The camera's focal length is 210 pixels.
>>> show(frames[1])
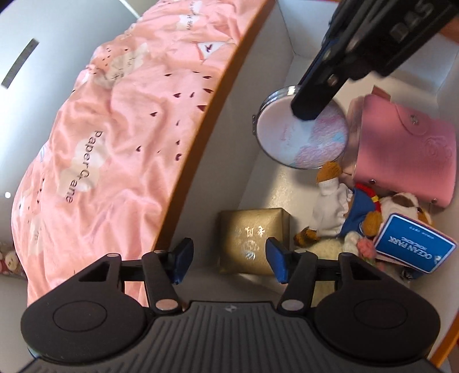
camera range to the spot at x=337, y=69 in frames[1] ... 3 inches
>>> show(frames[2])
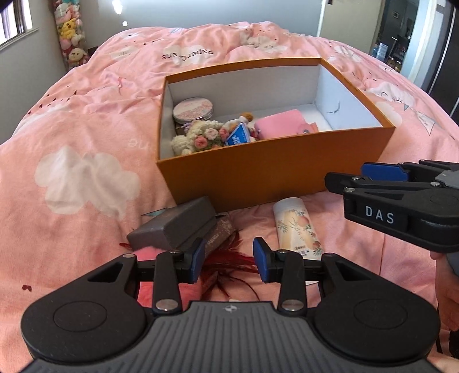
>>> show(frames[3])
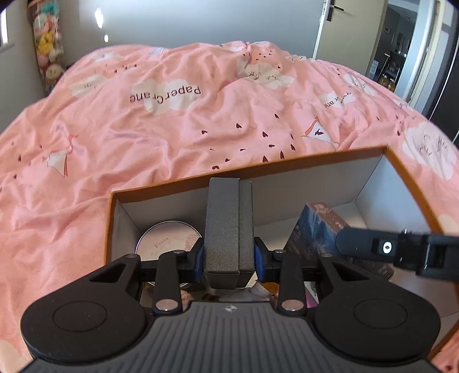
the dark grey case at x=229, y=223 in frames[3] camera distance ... 5 inches
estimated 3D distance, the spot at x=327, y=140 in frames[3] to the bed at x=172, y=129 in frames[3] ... 12 inches
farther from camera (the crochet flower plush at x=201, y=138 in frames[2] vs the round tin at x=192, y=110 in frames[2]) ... The round tin
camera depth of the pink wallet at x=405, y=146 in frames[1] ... 5 inches
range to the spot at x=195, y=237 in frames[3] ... 8 inches
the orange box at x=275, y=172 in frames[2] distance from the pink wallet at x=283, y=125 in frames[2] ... 4 inches
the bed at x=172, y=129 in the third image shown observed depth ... 16 inches
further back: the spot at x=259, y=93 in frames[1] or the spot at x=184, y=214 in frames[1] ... The spot at x=259, y=93 in frames[1]
